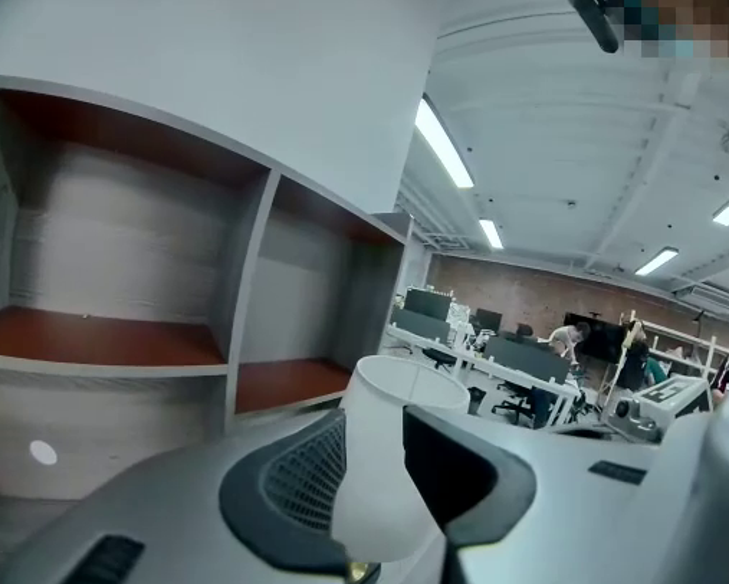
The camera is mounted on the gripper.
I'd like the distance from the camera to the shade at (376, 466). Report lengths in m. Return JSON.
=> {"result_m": 0.14}
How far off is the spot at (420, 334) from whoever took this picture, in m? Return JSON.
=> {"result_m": 2.59}
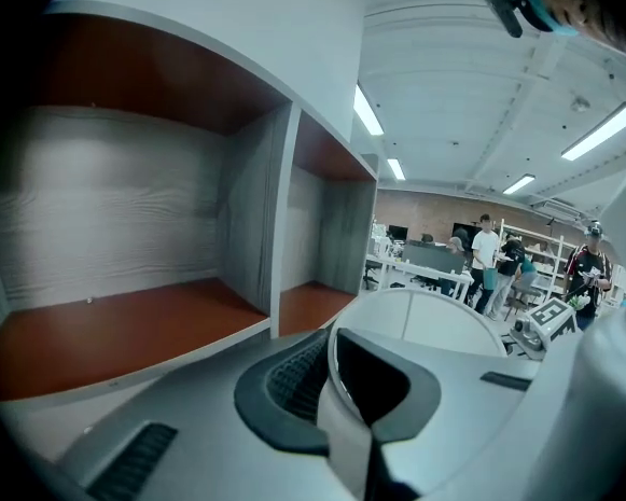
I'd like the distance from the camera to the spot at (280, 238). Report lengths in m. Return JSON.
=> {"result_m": 0.15}
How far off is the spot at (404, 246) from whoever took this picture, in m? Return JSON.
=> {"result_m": 2.09}
